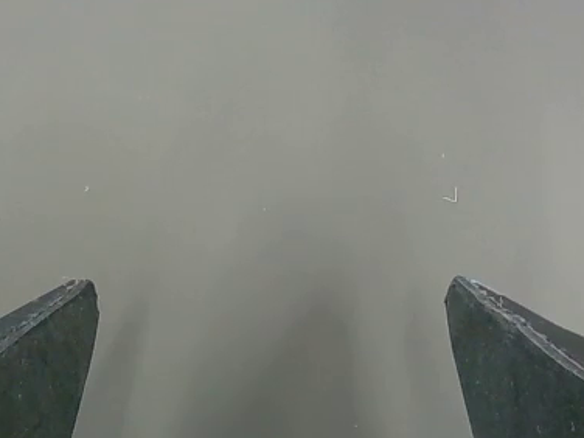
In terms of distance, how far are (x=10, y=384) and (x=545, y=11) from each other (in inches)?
10.92

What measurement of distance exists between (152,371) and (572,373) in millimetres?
143

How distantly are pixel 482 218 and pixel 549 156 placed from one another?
0.138ft

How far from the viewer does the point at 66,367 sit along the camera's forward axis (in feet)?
0.415

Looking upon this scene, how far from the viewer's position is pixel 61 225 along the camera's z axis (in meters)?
0.226

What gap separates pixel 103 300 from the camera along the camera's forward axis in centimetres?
21.2

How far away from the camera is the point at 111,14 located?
282 mm

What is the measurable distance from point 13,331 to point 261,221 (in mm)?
130

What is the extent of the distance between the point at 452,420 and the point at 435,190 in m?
0.085

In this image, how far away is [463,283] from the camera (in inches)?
5.54

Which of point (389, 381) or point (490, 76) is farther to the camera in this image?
point (490, 76)

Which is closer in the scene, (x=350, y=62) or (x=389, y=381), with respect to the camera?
(x=389, y=381)

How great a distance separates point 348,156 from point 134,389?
119 millimetres

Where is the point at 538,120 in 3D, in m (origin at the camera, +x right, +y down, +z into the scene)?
(0.101, -0.041, 0.253)

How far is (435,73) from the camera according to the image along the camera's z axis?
26.5 cm

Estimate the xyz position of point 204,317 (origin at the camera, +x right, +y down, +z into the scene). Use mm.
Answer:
(-30, 34, 209)

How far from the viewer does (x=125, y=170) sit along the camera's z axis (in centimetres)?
23.8

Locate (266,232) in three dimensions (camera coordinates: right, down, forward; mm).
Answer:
(-10, 5, 225)

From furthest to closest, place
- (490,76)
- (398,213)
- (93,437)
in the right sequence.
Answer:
(490,76) > (398,213) > (93,437)

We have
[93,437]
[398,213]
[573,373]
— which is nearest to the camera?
[573,373]

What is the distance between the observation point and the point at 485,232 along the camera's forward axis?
0.742ft

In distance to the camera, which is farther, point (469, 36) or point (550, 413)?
point (469, 36)

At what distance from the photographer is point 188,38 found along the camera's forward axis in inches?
10.81
